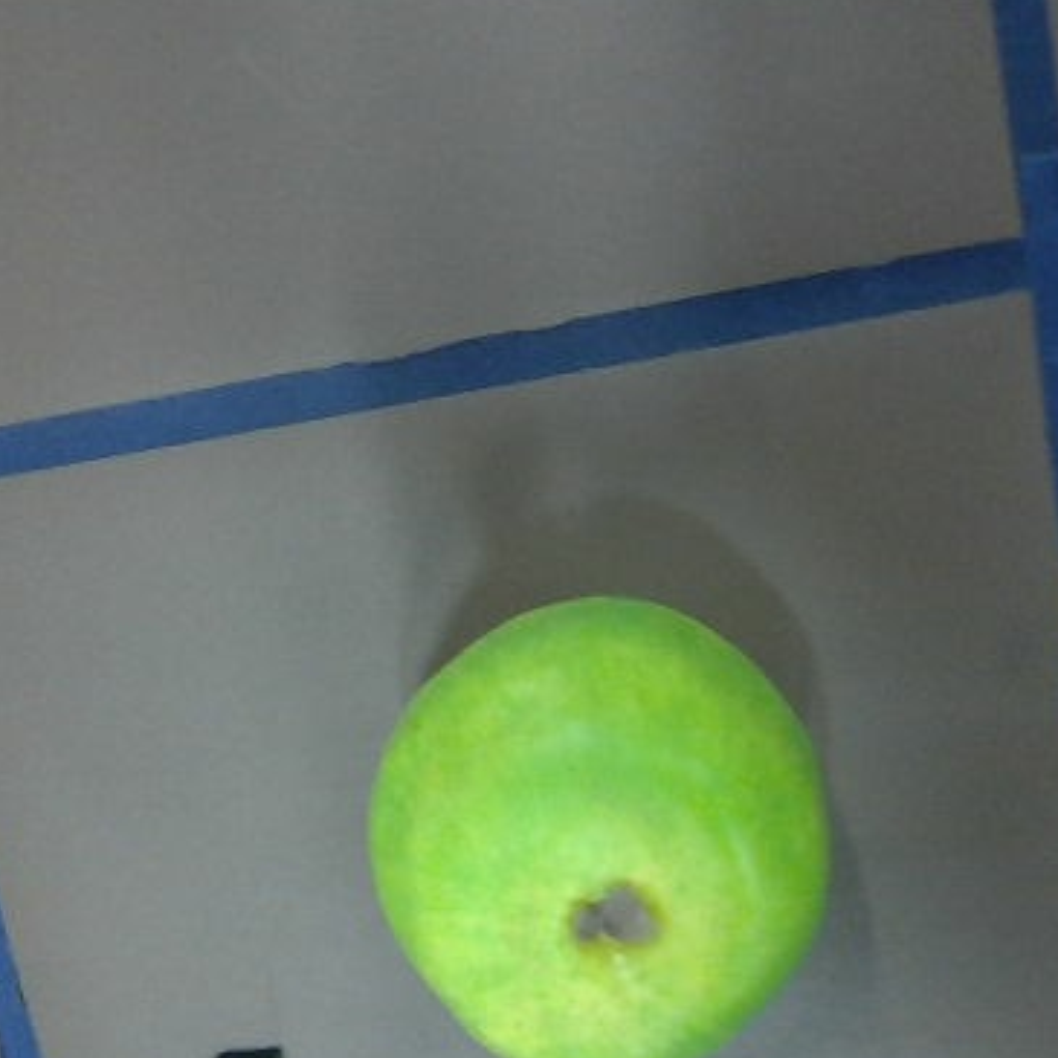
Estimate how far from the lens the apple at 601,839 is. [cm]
20.5 cm or so.
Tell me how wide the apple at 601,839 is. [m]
Just about 0.075 m.
